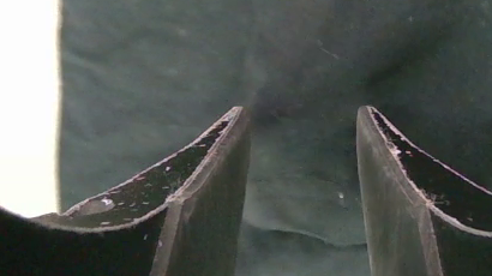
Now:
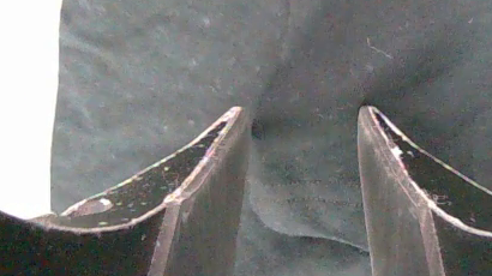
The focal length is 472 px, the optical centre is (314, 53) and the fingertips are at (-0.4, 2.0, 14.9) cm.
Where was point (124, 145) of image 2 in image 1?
[117, 150]
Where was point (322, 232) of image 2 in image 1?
[291, 225]
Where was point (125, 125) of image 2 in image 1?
[118, 132]
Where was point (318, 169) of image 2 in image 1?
[287, 166]
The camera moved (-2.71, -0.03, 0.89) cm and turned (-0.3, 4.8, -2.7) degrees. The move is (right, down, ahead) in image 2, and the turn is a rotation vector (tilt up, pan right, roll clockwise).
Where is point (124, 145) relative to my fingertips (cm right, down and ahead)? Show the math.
In image 1: (117, 150)
Lens distortion: small
Corrected for the turn = (117, 150) rotated by (0.3, -4.8, 2.7) degrees = (64, 141)
Parallax in x = 64 − 124 = -60 px
Pixels from centre = 64 − 314 = -250 px
Depth = (focal length × move right − pixels from centre × move ahead) ÷ parallax = (472 × (-2.71) − (-250) × 0.89) ÷ (-60) = (-1279.12 − (-222.5)) ÷ (-60) = -1056.62 ÷ (-60) = 17.6 cm
Right of the camera = (x − centre x) × depth ÷ focal length = (124 − 314) × 17.6 ÷ 472 = -7.1 cm
Down from the camera = (y − centre y) × depth ÷ focal length = (145 − 53) × 17.6 ÷ 472 = 3.4 cm
From the fingertips = (right, down, depth) − fingertips = (-7.1, 3.4, 17.6) − (-0.4, 2.0, 14.9) = (-6.7, 1.4, 2.7) cm
Would the fingertips close on that exact spot? no
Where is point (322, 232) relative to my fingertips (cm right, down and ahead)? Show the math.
In image 1: (291, 225)
Lens distortion: small
Corrected for the turn = (291, 225) rotated by (0.3, -4.8, 2.7) degrees = (243, 221)
Parallax in x = 243 − 322 = -79 px
Pixels from centre = 243 − 314 = -71 px
Depth = (focal length × move right − pixels from centre × move ahead) ÷ parallax = (472 × (-2.71) − (-71) × 0.89) ÷ (-79) = (-1279.12 − (-63.19)) ÷ (-79) = -1215.93 ÷ (-79) = 15.4 cm
Right of the camera = (x − centre x) × depth ÷ focal length = (322 − 314) × 15.4 ÷ 472 = 0.3 cm
Down from the camera = (y − centre y) × depth ÷ focal length = (232 − 53) × 15.4 ÷ 472 = 5.8 cm
From the fingertips = (right, down, depth) − fingertips = (0.3, 5.8, 15.4) − (-0.4, 2.0, 14.9) = (0.7, 3.8, 0.5) cm
Would the fingertips close on that exact spot? no
